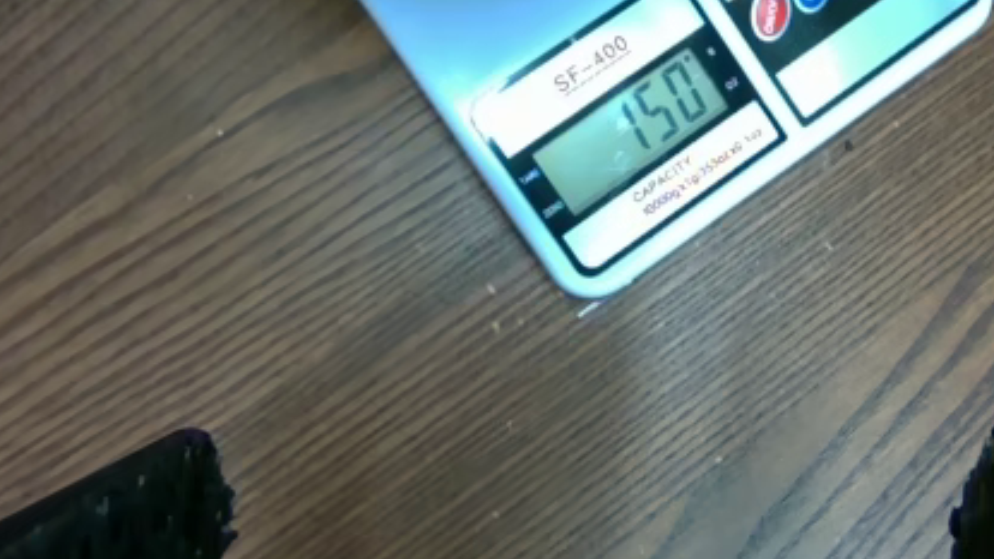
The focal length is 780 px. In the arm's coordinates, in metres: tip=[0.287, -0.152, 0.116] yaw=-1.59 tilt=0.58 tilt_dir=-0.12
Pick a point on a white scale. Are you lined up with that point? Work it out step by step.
White scale: pixel (647, 41)
Spot straight below the gripper: (575, 373)
Offset right in the image ≈ 0.016 m
Offset up in the image ≈ 0.089 m
Image right, in the arm's axes = (cos(yaw), sin(yaw)) = (cos(-1.59), sin(-1.59)) = (-0.019, -1.000)
Image up, in the arm's axes = (-sin(yaw), cos(yaw)) = (1.000, -0.019)
Move = offset right × image right + offset up × image up = 0.016 × (-0.019, -1.000) + 0.089 × (1.000, -0.019) = (0.089, -0.018) m
Goal = tip + move = (0.287, -0.152) + (0.089, -0.018) = (0.376, -0.170) m
Length of the move = √(0.089² + (-0.018)²) = 0.091 m
Lined up (within 0.02 m)? 0.091 ≥ 0.02, so no
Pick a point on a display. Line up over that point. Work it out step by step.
Display: pixel (647, 118)
Spot straight below the gripper: (575, 373)
Offset right in the image ≈ 0.017 m
Offset up in the image ≈ 0.068 m
Image right, in the arm's axes = (cos(yaw), sin(yaw)) = (cos(-1.59), sin(-1.59)) = (-0.019, -1.000)
Image up, in the arm's axes = (-sin(yaw), cos(yaw)) = (1.000, -0.019)
Move = offset right × image right + offset up × image up = 0.017 × (-0.019, -1.000) + 0.068 × (1.000, -0.019) = (0.068, -0.018) m
Goal = tip + move = (0.287, -0.152) + (0.068, -0.018) = (0.355, -0.170) m
Length of the move = √(0.068² + (-0.018)²) = 0.070 m
Lined up to begin with (within 0.02 m)? 0.070 ≥ 0.02, so no
